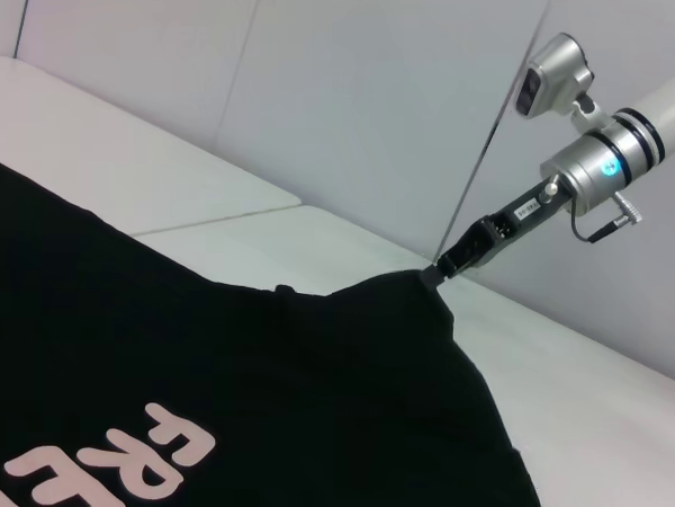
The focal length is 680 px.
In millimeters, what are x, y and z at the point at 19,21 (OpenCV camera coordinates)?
(-488, -356, 1056)

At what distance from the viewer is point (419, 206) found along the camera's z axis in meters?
0.909

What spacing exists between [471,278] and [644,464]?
36.3 centimetres

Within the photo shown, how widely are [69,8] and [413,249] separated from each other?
631 millimetres

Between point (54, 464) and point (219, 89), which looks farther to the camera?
point (219, 89)

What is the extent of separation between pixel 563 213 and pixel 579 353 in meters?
0.173

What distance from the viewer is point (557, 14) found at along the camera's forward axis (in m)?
0.804

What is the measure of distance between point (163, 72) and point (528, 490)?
2.611 feet

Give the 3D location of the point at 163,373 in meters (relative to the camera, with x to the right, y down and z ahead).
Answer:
(-0.108, 0.074, 0.424)

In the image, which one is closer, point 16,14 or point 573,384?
point 573,384

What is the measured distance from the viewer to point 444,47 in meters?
0.858

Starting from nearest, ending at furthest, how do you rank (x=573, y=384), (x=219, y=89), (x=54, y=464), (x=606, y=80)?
(x=54, y=464)
(x=573, y=384)
(x=606, y=80)
(x=219, y=89)

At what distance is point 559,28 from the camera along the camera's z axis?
80.5 cm

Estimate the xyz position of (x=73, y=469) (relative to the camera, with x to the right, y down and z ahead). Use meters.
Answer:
(-0.124, 0.102, 0.322)

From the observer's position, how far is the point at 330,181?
0.949 meters

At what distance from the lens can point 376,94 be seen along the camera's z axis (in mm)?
901

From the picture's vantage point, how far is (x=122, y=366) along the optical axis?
0.416 m

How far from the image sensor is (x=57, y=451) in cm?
32.9

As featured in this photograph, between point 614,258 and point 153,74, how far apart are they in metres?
0.684

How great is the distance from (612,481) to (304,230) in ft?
1.446

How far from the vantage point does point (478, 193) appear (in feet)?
2.877

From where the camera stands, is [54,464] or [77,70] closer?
[54,464]

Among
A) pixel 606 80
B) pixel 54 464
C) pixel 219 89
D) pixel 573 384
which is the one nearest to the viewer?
pixel 54 464
